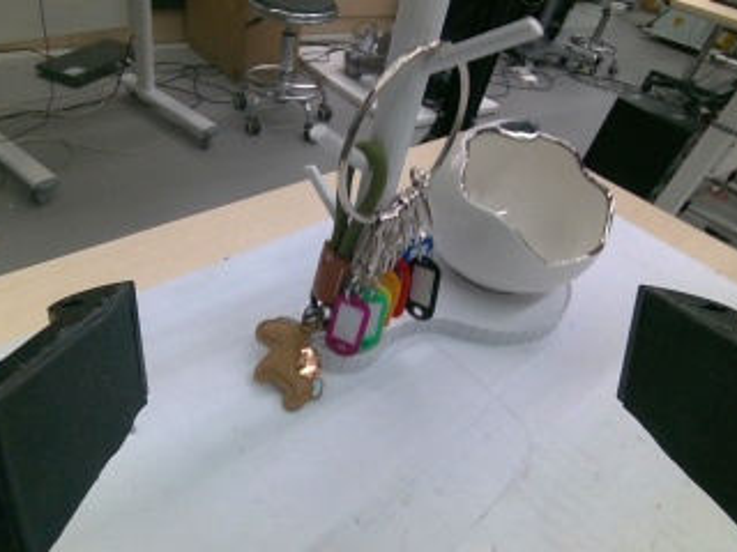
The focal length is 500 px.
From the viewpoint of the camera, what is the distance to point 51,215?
49.39 inches

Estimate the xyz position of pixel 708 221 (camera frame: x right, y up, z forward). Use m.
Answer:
(1.222, 0.196, 1.889)

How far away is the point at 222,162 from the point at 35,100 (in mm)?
739

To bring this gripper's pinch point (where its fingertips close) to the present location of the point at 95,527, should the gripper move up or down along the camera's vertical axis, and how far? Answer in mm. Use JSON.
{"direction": "down", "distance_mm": 108}

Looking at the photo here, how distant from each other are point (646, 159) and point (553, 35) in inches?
81.83

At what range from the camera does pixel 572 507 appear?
0.932 feet

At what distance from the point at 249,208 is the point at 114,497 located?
28.2 centimetres

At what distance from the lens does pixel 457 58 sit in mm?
202

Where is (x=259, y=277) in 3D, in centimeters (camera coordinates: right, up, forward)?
(-8.1, -0.1, 36.1)

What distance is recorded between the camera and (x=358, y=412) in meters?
0.296

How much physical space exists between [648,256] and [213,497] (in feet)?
1.509

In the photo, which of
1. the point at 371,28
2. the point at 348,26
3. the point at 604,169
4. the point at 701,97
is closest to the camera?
the point at 604,169

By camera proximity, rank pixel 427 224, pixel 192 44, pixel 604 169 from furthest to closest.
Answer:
pixel 192 44 > pixel 604 169 > pixel 427 224

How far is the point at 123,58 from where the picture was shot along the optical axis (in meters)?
1.995

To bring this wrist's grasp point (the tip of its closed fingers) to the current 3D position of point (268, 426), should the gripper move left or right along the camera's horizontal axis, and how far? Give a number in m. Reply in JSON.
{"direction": "left", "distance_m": 0.058}

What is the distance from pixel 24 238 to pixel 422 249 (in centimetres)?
125.0

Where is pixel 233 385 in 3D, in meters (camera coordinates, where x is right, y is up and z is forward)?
(-0.080, -0.065, 0.289)

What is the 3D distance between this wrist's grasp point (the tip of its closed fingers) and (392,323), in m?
0.228

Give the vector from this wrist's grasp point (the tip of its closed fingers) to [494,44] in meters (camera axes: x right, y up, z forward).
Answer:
(0.045, 0.094, 0.078)

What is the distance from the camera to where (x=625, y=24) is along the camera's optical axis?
4.882m

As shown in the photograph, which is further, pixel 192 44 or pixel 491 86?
pixel 491 86

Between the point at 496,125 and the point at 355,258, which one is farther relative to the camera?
the point at 496,125

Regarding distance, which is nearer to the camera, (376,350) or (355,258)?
(355,258)

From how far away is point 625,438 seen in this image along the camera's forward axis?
33.0 centimetres

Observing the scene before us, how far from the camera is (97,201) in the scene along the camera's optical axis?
1.339 meters

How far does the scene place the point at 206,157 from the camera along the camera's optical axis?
1630mm

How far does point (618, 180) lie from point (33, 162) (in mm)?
2029
